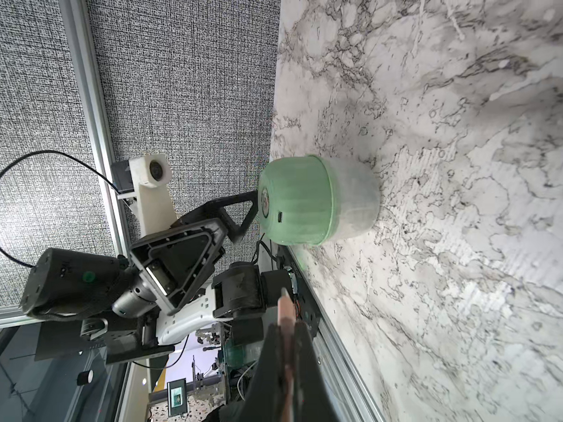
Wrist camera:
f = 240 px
The small dark port at pixel x=279, y=217 is less than 10 centimeters from camera, true? True or false?
false
Measure the small dark port at pixel x=279, y=217 to the spot at pixel x=36, y=196, straight line. [cm] Just the number.
67.1
Say the depth of the spot at pixel x=443, y=142. [cm] Just the number.
17.7
Which has the larger distance to the camera, the spot at pixel x=36, y=196 or the spot at pixel x=298, y=165?
spot at pixel x=36, y=196
What's the depth of the spot at pixel x=88, y=91 in this frame, in cm? Just the number.
49.7
I'd like the distance from the camera to the spot at pixel x=378, y=70. [cm] Just the number.
24.0
what is distance of the spot at pixel x=155, y=48 to the camera
[cm] Just the number.
52.2
How far back from the lens is the spot at pixel x=259, y=203, in cm? Just the number.
25.3
